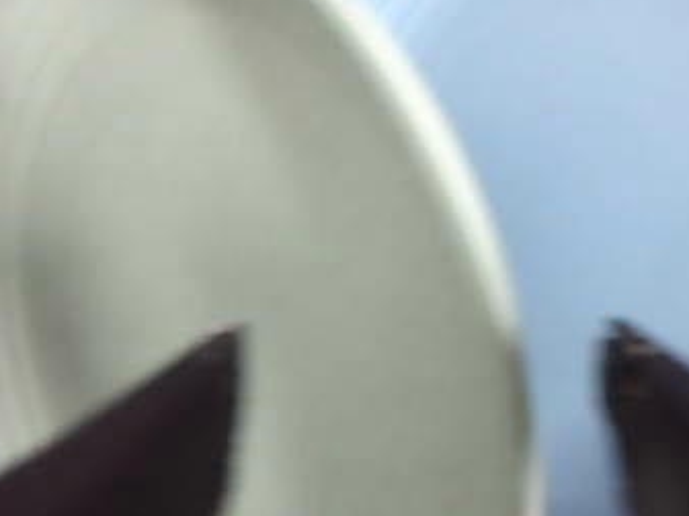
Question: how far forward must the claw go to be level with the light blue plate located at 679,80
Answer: 0.139 m

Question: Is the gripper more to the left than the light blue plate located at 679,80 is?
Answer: yes

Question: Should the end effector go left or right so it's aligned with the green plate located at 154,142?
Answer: left

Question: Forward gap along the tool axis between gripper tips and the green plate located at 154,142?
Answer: 0.069 m

